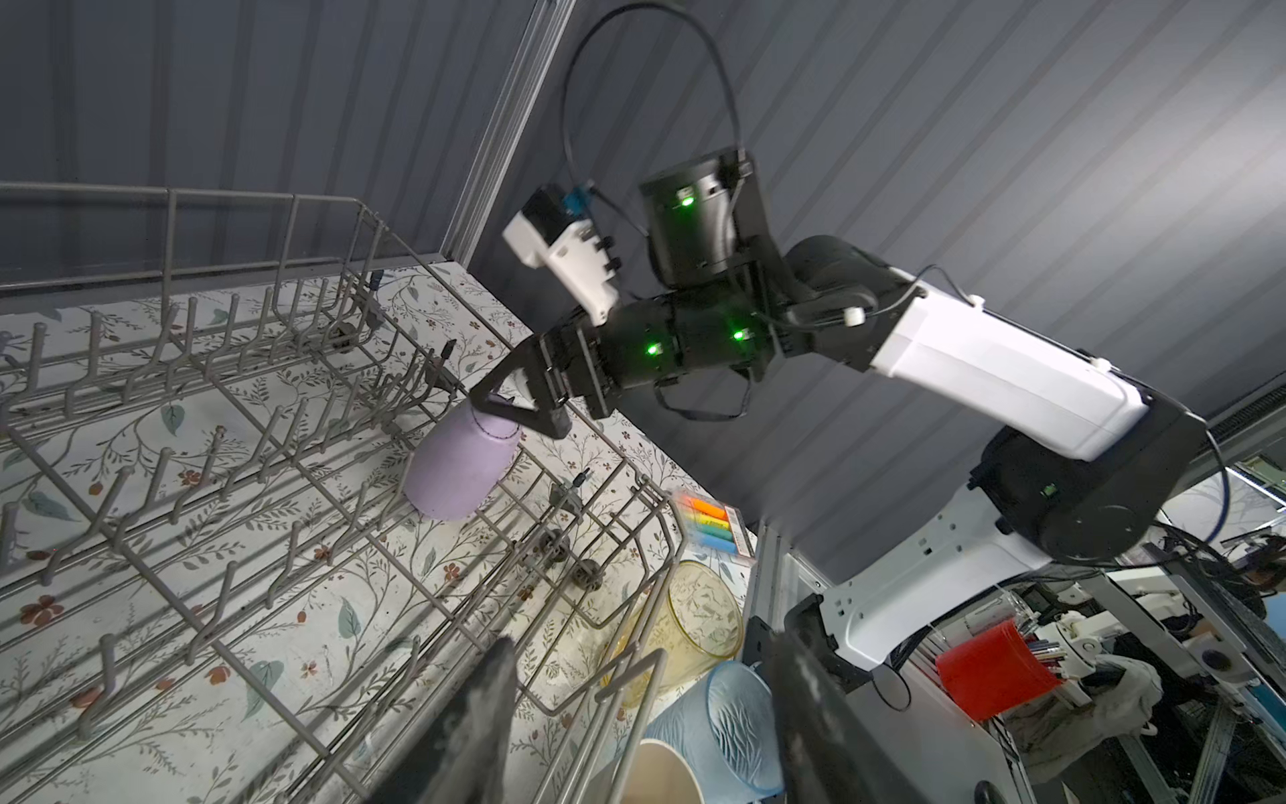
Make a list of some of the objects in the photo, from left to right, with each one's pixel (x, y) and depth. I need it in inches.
metal dish rack: [337, 405]; 19.0 in
clear yellow glass: [699, 624]; 14.9 in
red bucket: [994, 672]; 29.7 in

